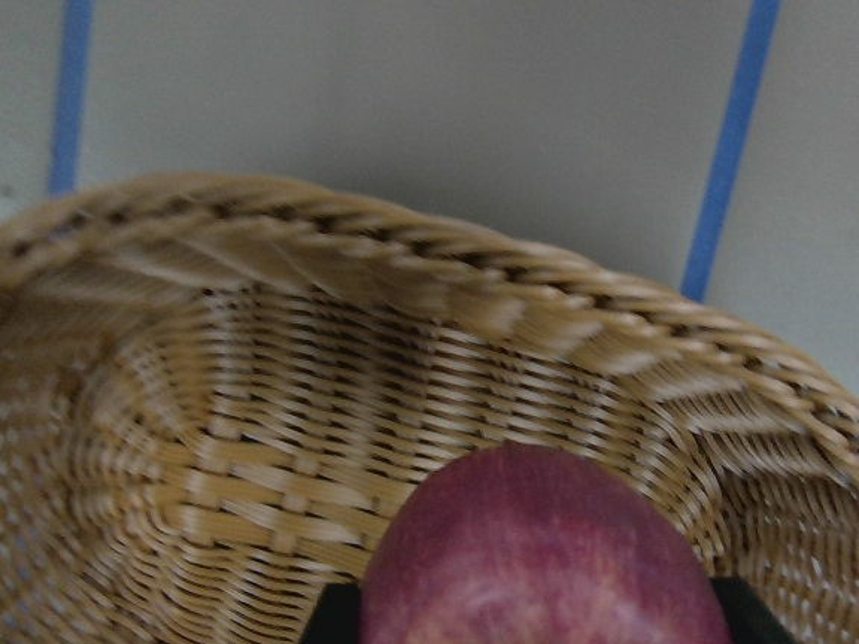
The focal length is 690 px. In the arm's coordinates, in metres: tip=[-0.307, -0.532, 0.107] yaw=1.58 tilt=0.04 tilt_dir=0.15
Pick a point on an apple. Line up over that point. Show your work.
Apple: pixel (531, 589)
Spot straight below the gripper: (531, 607)
Gap right in the image ≈ -0.002 m
Gap up in the image ≈ 0.020 m
Image right, in the arm's axes = (cos(yaw), sin(yaw)) = (cos(1.58), sin(1.58)) = (-0.009, 1.000)
Image up, in the arm's axes = (-sin(yaw), cos(yaw)) = (-1.000, -0.009)
Move = gap right × image right + gap up × image up = -0.002 × (-0.009, 1.000) + 0.020 × (-1.000, -0.009) = (-0.020, -0.002) m
New position = tip + move = (-0.307, -0.532) + (-0.020, -0.002) = (-0.327, -0.534) m
Distance to move = √((-0.020)² + (-0.002)²) = 0.02010 m
Lined up before the move (within 0.02 m)? 0.02010 ≥ 0.02, so no
